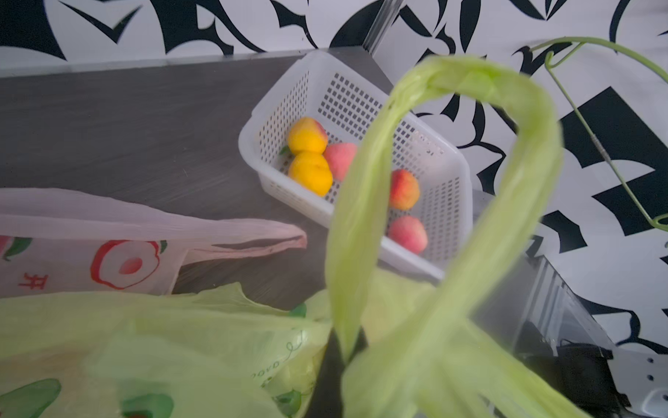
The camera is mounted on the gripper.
### Work out which of point (77,9) and point (400,60) is closer to the camera.
Point (77,9) is closer.

### Check whether point (409,33) lies at a greater depth than point (59,102).
Yep.

### i need the depth for point (578,200)
A rough figure will do.
Around 53 centimeters.

### Which is nearer to us in this shot, point (625,115) or point (457,4)?
Point (625,115) sits closer.

